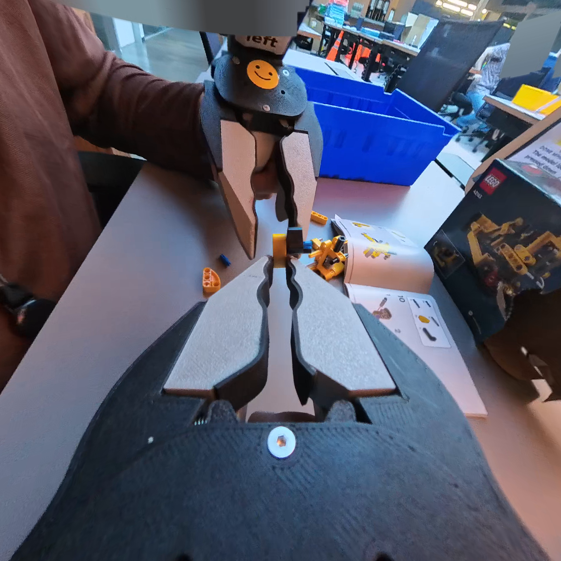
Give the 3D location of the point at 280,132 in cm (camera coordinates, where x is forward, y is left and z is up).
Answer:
(19.5, 0.0, 12.3)

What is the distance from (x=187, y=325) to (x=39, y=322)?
18.9cm

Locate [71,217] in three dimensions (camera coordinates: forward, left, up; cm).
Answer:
(22.4, 19.9, 6.0)

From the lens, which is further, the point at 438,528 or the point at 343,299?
the point at 343,299

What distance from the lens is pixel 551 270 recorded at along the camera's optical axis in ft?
0.59

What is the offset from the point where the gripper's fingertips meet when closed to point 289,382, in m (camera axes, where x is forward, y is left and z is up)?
(0.024, -0.007, -0.091)

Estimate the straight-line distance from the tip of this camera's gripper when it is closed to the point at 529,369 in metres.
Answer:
0.26

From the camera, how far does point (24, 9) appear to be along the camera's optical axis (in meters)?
0.19

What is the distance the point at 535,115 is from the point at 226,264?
2331 millimetres

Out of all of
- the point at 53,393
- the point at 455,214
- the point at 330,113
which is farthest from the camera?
the point at 330,113

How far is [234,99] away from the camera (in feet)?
0.57

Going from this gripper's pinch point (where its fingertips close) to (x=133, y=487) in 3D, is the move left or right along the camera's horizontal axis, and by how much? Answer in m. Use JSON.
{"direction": "left", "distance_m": 0.027}

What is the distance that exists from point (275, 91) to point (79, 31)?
25.7 centimetres

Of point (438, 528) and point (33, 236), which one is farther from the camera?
point (33, 236)

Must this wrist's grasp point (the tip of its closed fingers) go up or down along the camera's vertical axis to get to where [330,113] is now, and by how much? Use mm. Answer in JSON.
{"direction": "up", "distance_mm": 208}

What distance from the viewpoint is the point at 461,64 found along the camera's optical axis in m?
1.08

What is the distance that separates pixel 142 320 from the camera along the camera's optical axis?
0.609 feet

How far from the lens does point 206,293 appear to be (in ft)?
0.70

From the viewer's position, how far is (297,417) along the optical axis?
0.16 m

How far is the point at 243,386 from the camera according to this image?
6.8 cm

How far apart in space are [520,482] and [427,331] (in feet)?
0.38

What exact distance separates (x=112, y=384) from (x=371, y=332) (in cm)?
16.7

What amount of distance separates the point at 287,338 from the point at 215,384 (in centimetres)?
13.8

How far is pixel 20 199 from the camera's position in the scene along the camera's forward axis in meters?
0.18

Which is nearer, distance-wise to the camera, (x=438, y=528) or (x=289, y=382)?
(x=438, y=528)

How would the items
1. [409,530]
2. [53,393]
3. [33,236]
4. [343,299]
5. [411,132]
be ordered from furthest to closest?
1. [411,132]
2. [33,236]
3. [53,393]
4. [343,299]
5. [409,530]

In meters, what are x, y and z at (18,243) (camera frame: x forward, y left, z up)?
(0.181, 0.201, 0.028)
